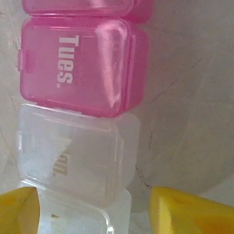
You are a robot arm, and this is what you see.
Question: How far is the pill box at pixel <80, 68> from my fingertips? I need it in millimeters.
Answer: About 47 millimeters straight-line.

